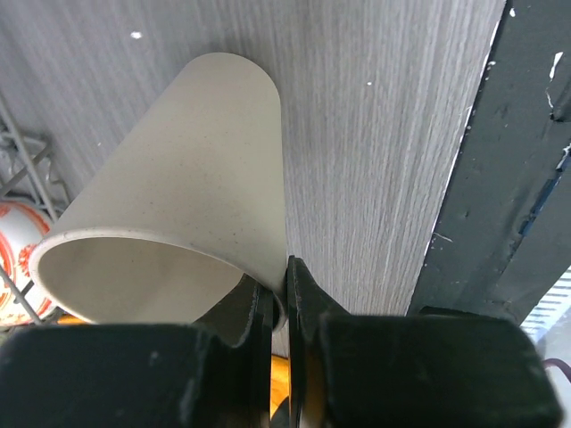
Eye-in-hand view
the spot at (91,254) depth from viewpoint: 13.6 centimeters
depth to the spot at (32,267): 10.6 centimeters
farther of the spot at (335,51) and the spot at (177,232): the spot at (335,51)
